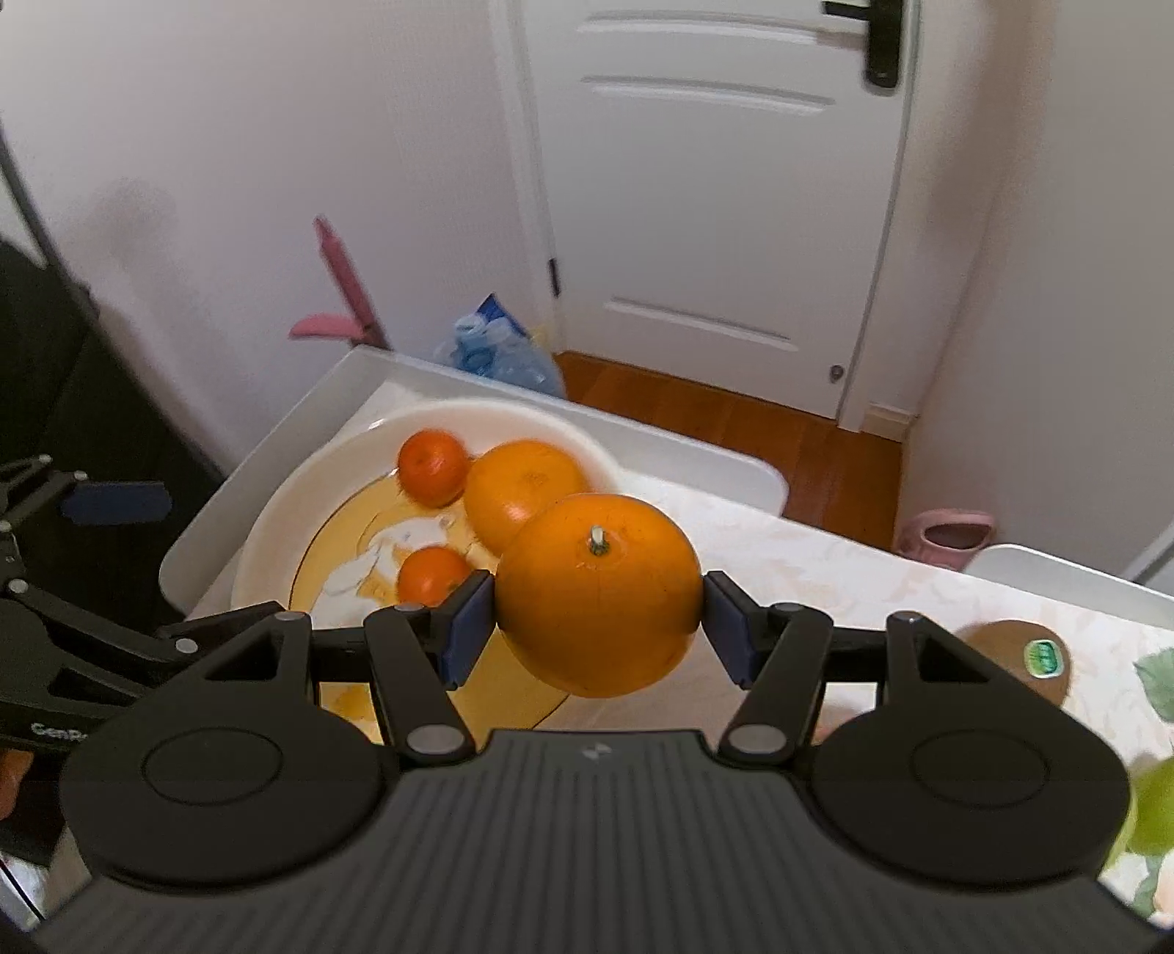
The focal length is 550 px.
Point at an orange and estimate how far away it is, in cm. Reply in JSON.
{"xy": [596, 591], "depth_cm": 11.7}
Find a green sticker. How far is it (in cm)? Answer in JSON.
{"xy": [1041, 654], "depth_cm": 16.2}
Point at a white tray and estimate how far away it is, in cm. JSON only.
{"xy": [373, 382], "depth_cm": 33.2}
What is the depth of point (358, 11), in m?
0.596
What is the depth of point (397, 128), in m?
0.791
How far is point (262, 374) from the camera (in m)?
0.719
